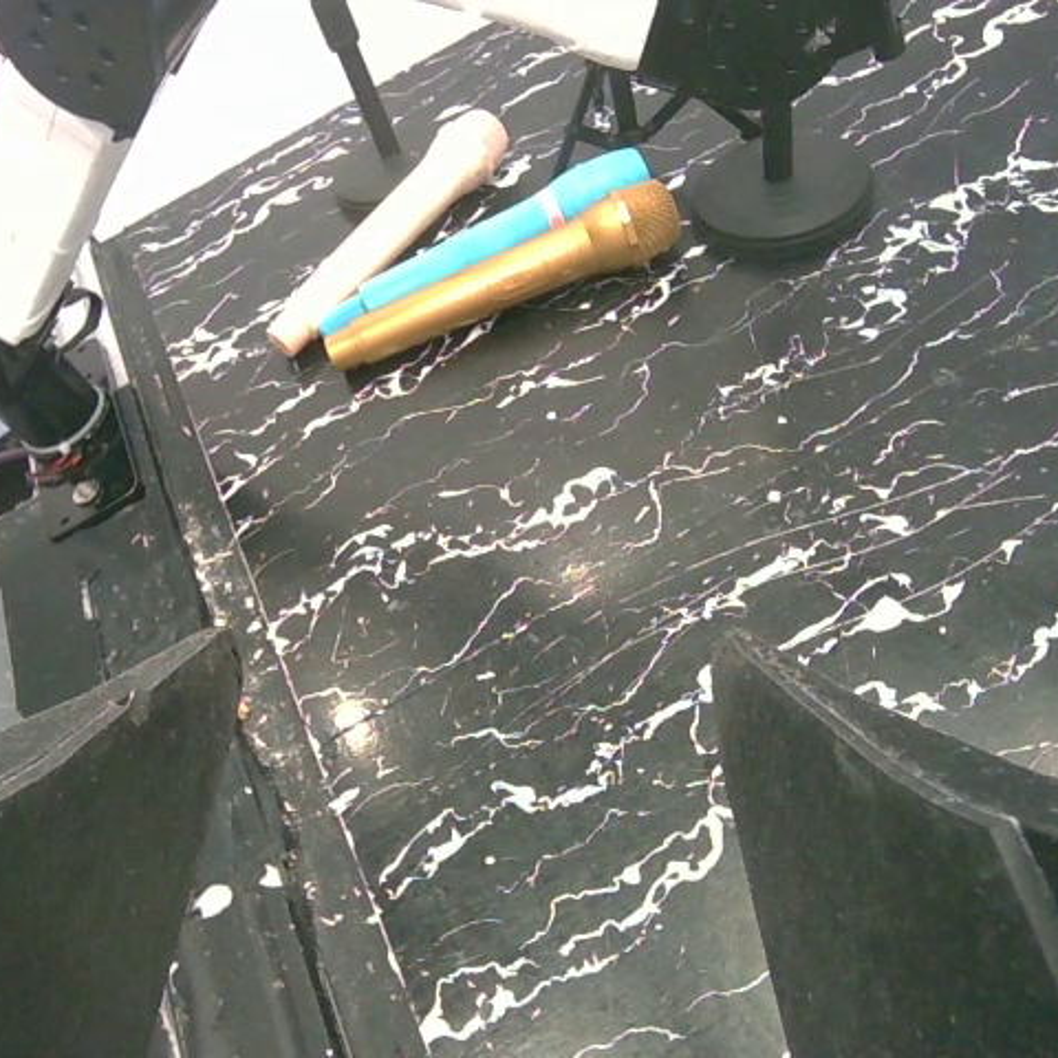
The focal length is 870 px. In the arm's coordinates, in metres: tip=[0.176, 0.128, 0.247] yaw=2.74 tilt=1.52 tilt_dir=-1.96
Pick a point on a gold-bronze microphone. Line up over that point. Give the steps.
Gold-bronze microphone: pixel (633, 225)
Where the gripper would land: (648, 949)
Offset right in the image ≈ 0.044 m
Offset up in the image ≈ 0.384 m
Image right, in the arm's axes = (cos(yaw), sin(yaw)) = (cos(2.74), sin(2.74)) = (-0.920, 0.391)
Image up, in the arm's axes = (-sin(yaw), cos(yaw)) = (-0.391, -0.920)
Move = offset right · image right + offset up · image up = 0.044 · (-0.920, 0.391) + 0.384 · (-0.391, -0.920) = (-0.191, -0.336) m
Target = tip + move = (0.176, 0.128) + (-0.191, -0.336) = (-0.015, -0.208) m
Length of the move = √((-0.191)² + (-0.336)²) = 0.386 m
Lined up before moving (within 0.02 m)? 0.386 ≥ 0.02, so no
